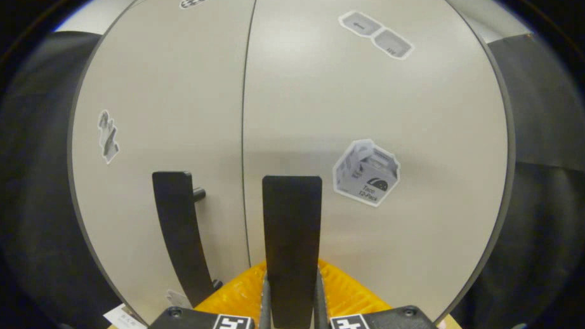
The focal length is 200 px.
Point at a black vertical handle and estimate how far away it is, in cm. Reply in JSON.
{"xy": [291, 192], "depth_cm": 10.2}
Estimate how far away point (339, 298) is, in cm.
8.8
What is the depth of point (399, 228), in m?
0.141
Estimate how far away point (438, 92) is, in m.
0.116
